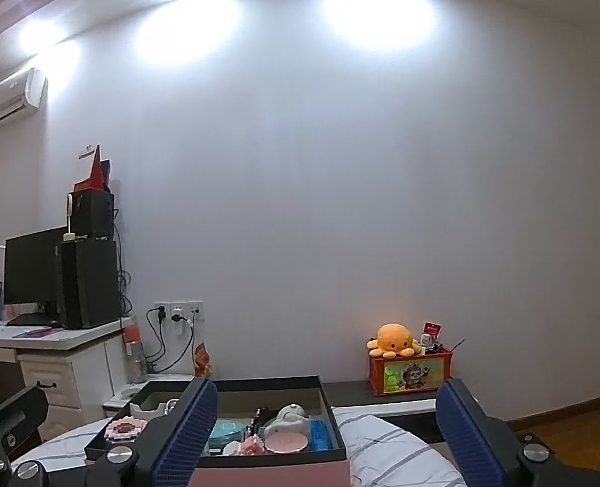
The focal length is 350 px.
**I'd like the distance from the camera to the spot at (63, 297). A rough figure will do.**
122 cm.

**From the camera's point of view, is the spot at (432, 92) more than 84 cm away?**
Yes.

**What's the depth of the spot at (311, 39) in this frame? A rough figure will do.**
161 cm.

